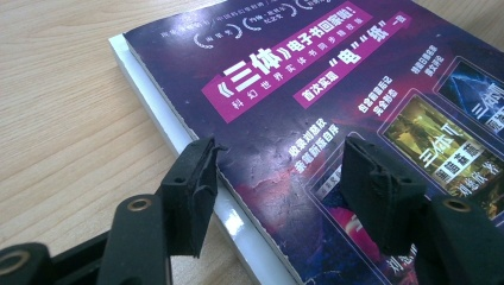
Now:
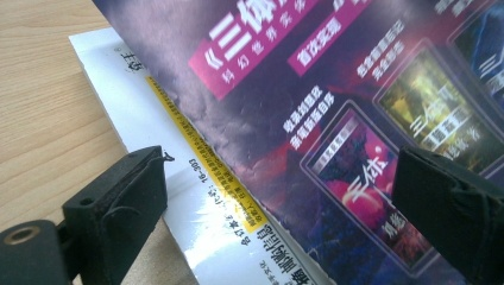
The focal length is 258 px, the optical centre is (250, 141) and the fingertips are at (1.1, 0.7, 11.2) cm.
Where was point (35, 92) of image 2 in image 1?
[78, 86]
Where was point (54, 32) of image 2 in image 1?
[88, 30]
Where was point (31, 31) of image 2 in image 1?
[69, 30]
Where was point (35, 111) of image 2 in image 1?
[81, 104]
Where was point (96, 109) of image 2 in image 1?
[134, 101]
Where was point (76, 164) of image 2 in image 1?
[121, 151]
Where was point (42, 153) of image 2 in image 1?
[91, 142]
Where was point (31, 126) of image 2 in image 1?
[79, 118]
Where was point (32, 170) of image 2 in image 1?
[85, 157]
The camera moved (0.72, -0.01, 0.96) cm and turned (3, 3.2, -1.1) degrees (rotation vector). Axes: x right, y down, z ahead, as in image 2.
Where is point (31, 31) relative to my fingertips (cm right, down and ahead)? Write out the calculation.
Match in image 1: (69, 30)
Lens distortion: small
Without the rotation = (69, 30) rotated by (-3, -3.2, 1.1) degrees = (53, 38)
Shift in x = 53 - 31 = 22 px
Pixels from centre = 53 - 250 = -197 px
Depth = (focal length * move right - pixels from centre * move ahead) / shift = (258 * 0.72 - (-197) * 0.96) / 22 = (185.76 - (-189.12)) / 22 = 374.88 / 22 = 17.0 cm
Right of the camera ≈ -14.6 cm
Down from the camera ≈ -7.4 cm
Offset = (right, down, depth) - fingertips = (-14.6, -7.4, 17.0) - (1.1, 0.7, 11.2) = (-15.7, -8.1, 5.8) cm
Between the fingers? no
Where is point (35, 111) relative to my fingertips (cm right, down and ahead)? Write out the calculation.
Match in image 1: (81, 104)
Lens distortion: small
Without the rotation = (81, 104) rotated by (-3, -3.2, 1.1) degrees = (61, 113)
Shift in x = 61 - 35 = 26 px
Pixels from centre = 61 - 250 = -189 px
Depth = (focal length * move right - pixels from centre * move ahead) / shift = (258 * 0.72 - (-189) * 0.96) / 26 = (185.76 - (-181.44)) / 26 = 367.2 / 26 = 14.1 cm
Right of the camera ≈ -11.9 cm
Down from the camera ≈ -1.7 cm
Offset = (right, down, depth) - fingertips = (-11.9, -1.7, 14.1) - (1.1, 0.7, 11.2) = (-13.0, -2.4, 2.9) cm
Between the fingers? no
